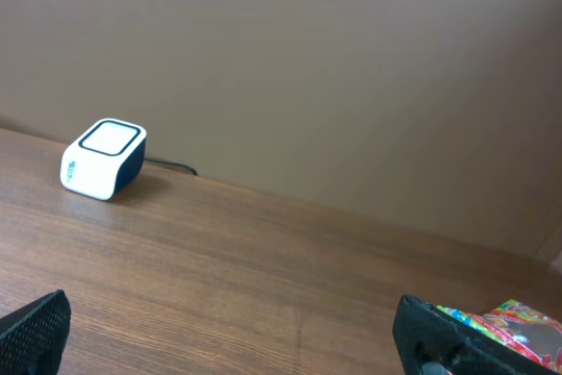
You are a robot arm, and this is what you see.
Operator: Can I get the width of the white barcode scanner seen at x=104, y=155? Answer in mm.
Robot: The true width of the white barcode scanner seen at x=104, y=155 is 108 mm.
Operator: camera to the white barcode scanner seen at x=104, y=155 distance pls
Answer in mm.
Robot: In camera coordinates, the white barcode scanner seen at x=104, y=155 has a depth of 489 mm.
